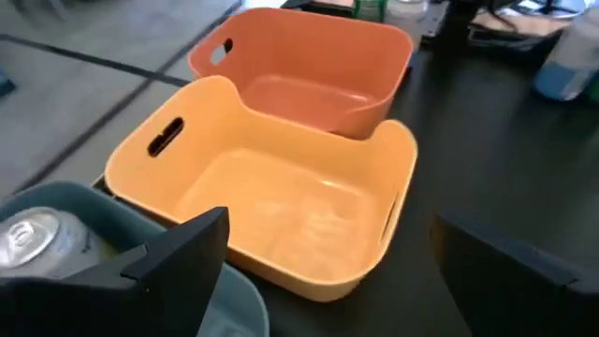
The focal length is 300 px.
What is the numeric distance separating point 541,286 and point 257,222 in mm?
334

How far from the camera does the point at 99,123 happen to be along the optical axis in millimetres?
1692

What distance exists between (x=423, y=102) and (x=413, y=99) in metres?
0.017

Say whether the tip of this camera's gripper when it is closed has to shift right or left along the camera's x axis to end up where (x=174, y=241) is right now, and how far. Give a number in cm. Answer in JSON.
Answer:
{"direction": "left", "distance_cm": 4.2}

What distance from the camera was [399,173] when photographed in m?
0.305

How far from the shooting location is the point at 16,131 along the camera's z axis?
1694mm

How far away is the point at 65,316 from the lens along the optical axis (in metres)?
0.042

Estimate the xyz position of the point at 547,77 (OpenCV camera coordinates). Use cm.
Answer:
(38.4, -14.6, 46.8)

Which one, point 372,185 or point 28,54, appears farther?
point 28,54

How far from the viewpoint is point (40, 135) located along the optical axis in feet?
5.455

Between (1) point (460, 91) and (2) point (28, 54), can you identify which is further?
(2) point (28, 54)

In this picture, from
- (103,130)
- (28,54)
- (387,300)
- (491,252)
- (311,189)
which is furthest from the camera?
(28,54)

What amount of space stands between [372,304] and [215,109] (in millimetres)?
291

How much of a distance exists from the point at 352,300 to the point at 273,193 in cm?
16.3

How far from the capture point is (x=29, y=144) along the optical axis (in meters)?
1.628

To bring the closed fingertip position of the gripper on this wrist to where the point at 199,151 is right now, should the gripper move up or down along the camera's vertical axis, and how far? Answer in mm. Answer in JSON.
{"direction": "up", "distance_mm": 44}

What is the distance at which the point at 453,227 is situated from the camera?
0.091 meters

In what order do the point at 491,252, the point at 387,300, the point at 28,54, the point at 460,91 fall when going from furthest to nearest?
the point at 28,54 > the point at 460,91 > the point at 387,300 > the point at 491,252

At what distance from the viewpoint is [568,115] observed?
18.13 inches

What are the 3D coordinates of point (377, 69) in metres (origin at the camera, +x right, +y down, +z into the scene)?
(0.115, -0.153, 0.459)

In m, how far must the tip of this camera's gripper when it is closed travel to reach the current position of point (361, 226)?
0.266

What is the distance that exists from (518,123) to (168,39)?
92.57 inches

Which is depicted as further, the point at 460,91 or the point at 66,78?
the point at 66,78

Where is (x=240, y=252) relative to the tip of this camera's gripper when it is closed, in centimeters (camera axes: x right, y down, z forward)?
(-6.1, 4.8, 13.7)

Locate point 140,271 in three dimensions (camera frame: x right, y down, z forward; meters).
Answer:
(-0.033, 0.021, 0.062)

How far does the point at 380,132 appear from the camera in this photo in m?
0.320

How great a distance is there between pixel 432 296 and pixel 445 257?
260 millimetres
